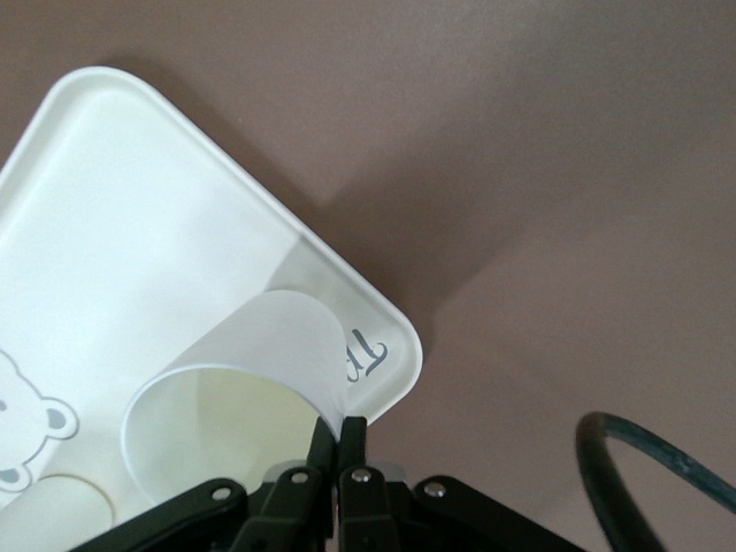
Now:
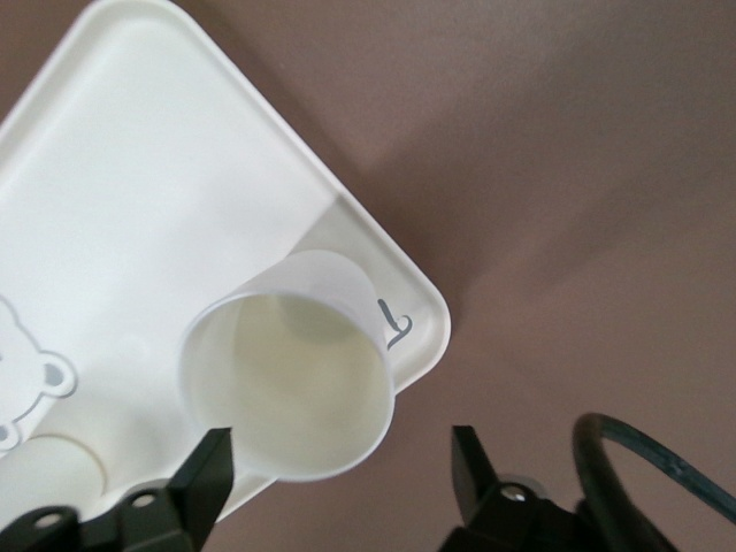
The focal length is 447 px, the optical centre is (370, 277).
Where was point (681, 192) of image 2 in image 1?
[632, 208]
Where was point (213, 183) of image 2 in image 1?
[186, 232]
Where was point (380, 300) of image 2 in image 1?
[354, 330]
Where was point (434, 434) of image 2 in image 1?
[419, 450]
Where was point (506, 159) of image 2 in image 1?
[460, 189]
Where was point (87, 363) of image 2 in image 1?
[87, 406]
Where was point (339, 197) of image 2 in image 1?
[302, 236]
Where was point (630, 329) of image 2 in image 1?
[598, 339]
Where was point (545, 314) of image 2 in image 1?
[514, 331]
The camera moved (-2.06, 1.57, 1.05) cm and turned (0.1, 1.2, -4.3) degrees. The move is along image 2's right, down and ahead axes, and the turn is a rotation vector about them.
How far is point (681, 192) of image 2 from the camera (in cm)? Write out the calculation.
Match in image 1: (632, 208)
Lens distortion: small
With the camera's turn undone = (632, 208) rotated by (-0.1, -1.2, 4.3) degrees = (624, 229)
Parallax in x = 624 - 681 = -57 px
Pixels from centre = 624 - 370 = 254 px
Depth = (focal length * move right - pixels from centre * move ahead) / parallax = (447 * (-2.06) - 254 * 1.05) / (-57) = (-920.82 - 266.7) / (-57) = -1187.52 / (-57) = 20.8 cm
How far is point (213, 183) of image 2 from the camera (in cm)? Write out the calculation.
Match in image 1: (186, 232)
Lens distortion: small
With the camera's turn undone = (186, 232) rotated by (-0.1, -1.2, 4.3) degrees = (179, 218)
Parallax in y = 218 - 183 = 35 px
Pixels from centre = 218 - 277 = -59 px
Depth = (focal length * move down - pixels from centre * move ahead) / parallax = (447 * 1.57 - (-59) * 1.05) / 35 = (701.79 - (-61.95)) / 35 = 763.74 / 35 = 21.8 cm
